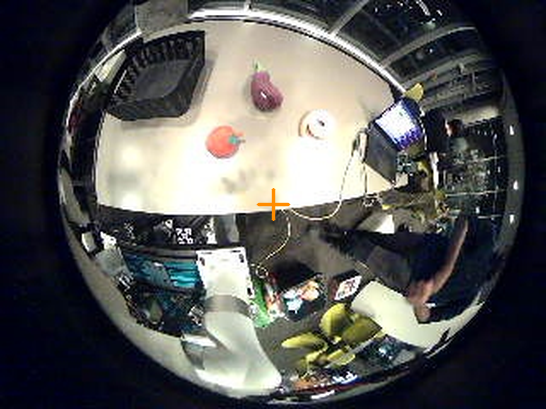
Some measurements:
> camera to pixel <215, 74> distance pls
352 millimetres
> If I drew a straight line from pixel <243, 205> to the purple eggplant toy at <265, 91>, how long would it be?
348 millimetres
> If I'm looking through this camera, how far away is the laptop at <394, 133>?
617 millimetres
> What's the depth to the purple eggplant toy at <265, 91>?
336 millimetres
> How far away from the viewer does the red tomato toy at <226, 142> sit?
307 millimetres
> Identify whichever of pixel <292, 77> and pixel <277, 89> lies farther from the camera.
pixel <292, 77>
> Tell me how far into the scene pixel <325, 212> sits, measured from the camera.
1274 millimetres
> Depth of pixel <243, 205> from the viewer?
366 millimetres
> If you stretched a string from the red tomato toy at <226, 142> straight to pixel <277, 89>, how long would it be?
231 millimetres
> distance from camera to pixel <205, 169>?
333 millimetres
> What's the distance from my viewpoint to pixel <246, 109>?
392 millimetres
